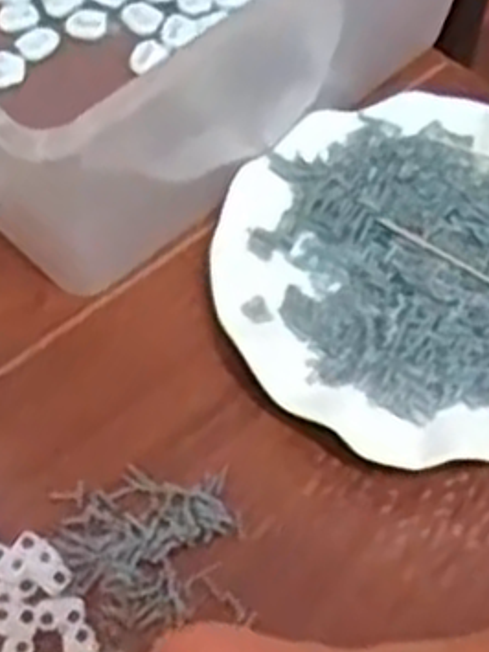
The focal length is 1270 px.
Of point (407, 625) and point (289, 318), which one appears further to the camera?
point (289, 318)

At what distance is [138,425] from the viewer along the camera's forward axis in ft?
1.800

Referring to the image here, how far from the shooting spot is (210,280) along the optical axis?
56.1 cm

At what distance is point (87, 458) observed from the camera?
0.541 metres

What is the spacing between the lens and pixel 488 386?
0.540 meters

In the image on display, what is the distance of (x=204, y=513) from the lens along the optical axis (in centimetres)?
51.5

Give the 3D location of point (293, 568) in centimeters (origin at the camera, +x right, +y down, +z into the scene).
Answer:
(1.9, 9.5, 51.1)

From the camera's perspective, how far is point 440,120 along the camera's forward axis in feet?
1.986

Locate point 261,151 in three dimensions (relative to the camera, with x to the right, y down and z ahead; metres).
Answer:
(0.008, -0.083, 0.598)

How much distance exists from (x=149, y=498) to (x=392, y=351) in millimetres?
121

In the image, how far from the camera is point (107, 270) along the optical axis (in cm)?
57.4

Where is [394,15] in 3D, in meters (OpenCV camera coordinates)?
(0.079, -0.164, 0.668)

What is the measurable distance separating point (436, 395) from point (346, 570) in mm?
83

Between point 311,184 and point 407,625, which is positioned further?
point 311,184

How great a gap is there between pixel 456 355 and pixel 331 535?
9.3 centimetres

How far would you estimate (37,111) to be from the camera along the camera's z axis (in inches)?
24.87

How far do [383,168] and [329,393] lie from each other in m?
0.116

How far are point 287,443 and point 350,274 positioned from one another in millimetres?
83

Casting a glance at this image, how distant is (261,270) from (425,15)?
0.610ft

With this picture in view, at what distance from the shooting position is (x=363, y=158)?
584 millimetres
